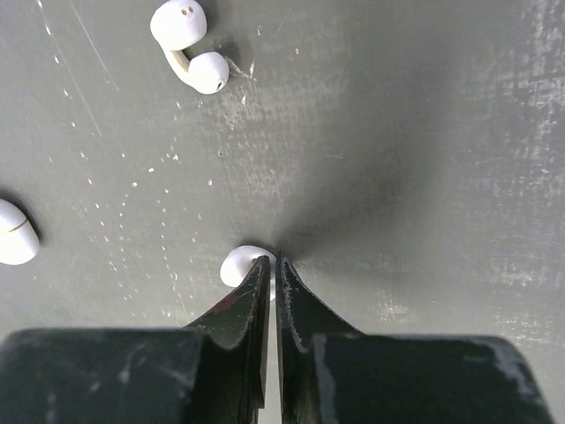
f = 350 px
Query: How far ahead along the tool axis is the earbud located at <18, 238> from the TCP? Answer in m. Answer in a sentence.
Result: Only counting the approach direction, the earbud located at <18, 238> is forward of the fingertip plane by 0.045 meters.
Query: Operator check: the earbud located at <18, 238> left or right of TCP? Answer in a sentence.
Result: The side of the gripper that the earbud located at <18, 238> is on is the left.
